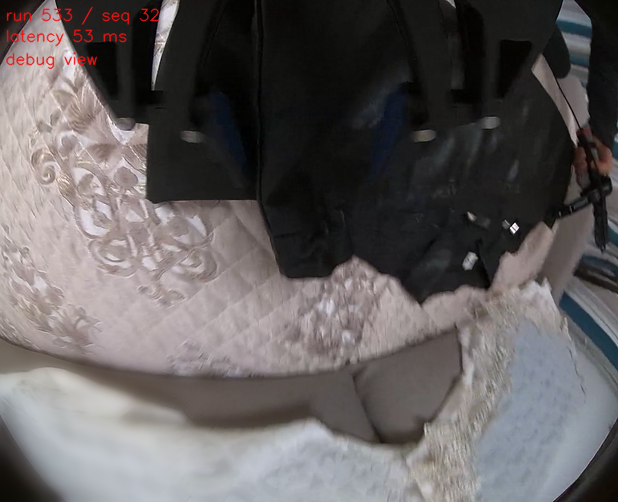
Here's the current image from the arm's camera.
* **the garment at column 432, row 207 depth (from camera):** 21 centimetres
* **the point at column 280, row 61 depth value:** 10 centimetres
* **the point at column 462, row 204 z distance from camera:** 22 centimetres
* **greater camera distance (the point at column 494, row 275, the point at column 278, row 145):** The point at column 494, row 275
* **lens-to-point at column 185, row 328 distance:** 19 centimetres
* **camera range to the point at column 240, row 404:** 20 centimetres
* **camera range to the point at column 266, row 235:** 18 centimetres
